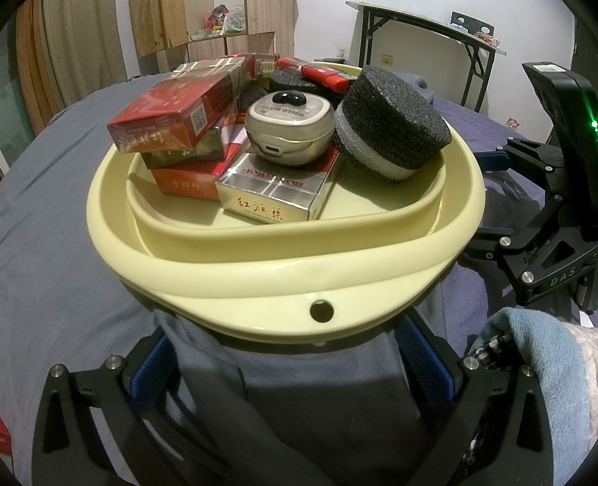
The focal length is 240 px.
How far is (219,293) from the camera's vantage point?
7.2 cm

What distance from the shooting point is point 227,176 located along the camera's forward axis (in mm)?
115

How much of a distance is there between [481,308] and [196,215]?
167mm

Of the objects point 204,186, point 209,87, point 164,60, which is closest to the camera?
point 209,87

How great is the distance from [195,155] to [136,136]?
3.5 centimetres

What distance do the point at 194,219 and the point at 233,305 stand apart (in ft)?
0.238

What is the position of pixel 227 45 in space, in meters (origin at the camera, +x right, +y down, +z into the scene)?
(-0.415, -1.203, 1.056)

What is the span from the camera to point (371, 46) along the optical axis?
1.152 m

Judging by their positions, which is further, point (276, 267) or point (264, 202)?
point (264, 202)

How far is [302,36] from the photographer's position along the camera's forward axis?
1.211 meters

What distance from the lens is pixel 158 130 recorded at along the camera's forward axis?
0.294 ft

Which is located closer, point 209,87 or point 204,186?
point 209,87

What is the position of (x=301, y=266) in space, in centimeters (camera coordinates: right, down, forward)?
(0.1, 0.7, 7.2)

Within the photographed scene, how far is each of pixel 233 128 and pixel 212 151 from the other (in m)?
0.025

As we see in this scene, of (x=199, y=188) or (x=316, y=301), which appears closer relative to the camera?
(x=316, y=301)

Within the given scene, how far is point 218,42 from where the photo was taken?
3.404 ft

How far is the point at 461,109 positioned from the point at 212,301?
368 mm

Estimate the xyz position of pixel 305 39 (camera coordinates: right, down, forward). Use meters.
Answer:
(0.066, -1.401, 1.229)

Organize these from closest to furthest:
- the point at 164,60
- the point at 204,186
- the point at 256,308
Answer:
1. the point at 256,308
2. the point at 204,186
3. the point at 164,60

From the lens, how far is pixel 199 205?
5.11 inches

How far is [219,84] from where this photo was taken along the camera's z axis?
0.103 m

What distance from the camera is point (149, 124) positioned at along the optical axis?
0.284 feet

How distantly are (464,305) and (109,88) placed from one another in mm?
622
